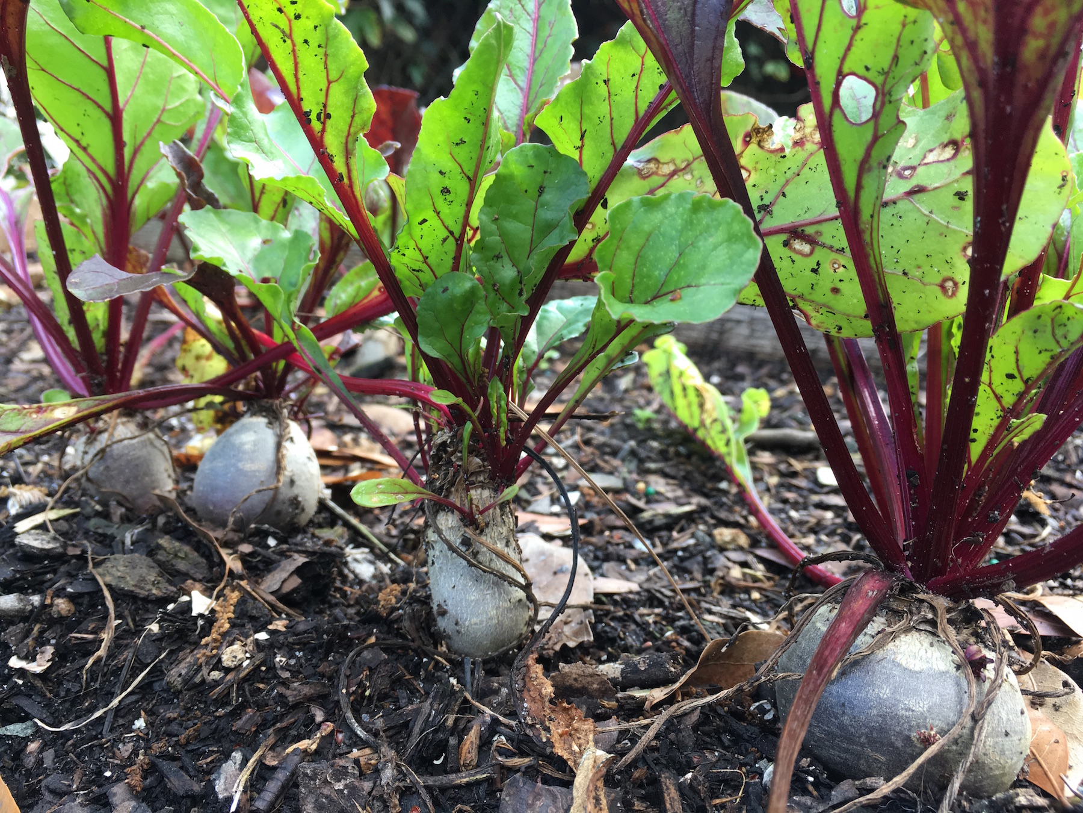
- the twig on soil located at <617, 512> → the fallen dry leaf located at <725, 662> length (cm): 5
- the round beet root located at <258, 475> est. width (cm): 5
